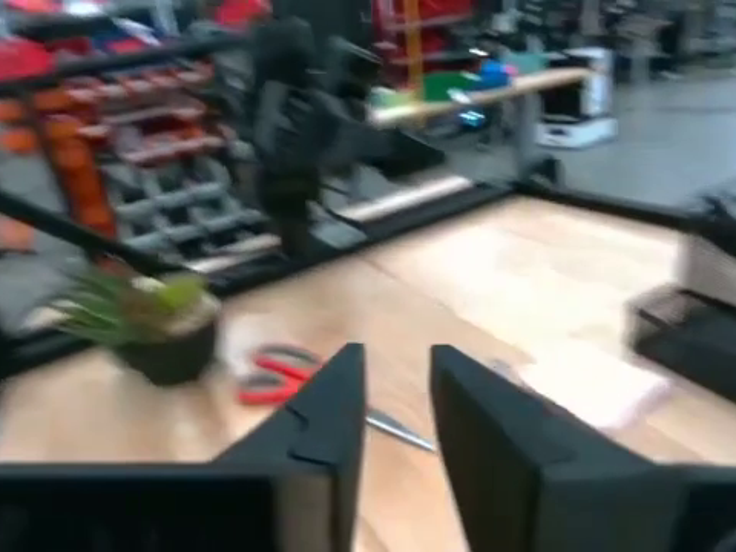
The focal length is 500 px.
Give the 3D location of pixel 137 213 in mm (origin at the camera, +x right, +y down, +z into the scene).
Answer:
(-957, -258, 2008)

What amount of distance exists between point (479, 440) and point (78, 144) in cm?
237.8

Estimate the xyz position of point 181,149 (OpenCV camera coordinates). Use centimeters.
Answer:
(-77.4, -52.5, 202.0)

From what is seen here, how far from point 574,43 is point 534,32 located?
0.372 m

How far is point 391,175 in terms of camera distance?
0.455 metres

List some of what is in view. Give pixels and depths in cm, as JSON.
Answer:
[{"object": "scissors", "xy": [278, 374], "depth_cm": 42.3}]

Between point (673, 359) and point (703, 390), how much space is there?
0.026 meters

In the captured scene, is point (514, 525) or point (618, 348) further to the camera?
point (618, 348)

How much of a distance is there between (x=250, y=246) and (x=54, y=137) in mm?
1844

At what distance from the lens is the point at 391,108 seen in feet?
8.374

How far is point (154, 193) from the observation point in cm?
203.3

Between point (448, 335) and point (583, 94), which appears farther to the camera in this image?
point (583, 94)

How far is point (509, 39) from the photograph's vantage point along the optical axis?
4.277m

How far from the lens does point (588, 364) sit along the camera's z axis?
1.278 ft

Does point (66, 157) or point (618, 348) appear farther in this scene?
point (66, 157)

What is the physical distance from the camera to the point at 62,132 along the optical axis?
201.1 centimetres

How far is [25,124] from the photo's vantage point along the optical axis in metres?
2.034

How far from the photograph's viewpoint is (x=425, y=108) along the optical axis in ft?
8.094
